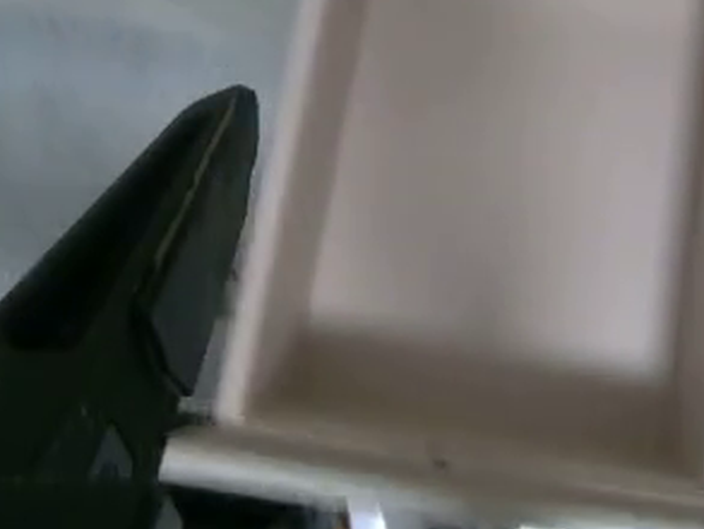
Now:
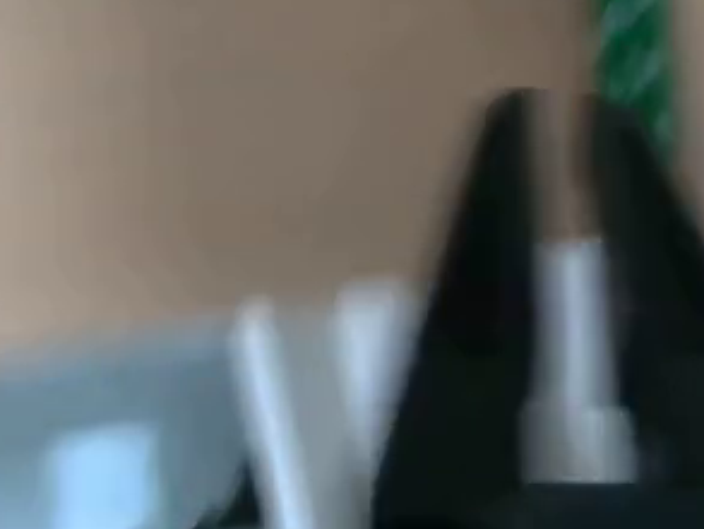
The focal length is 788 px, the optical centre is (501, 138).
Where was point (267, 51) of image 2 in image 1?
out of view
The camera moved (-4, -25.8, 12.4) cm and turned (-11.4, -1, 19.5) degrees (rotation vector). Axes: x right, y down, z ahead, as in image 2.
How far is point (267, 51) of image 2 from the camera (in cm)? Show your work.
Match in image 1: out of view, so can't triangulate
Estimated depth ≈ 17.1 cm
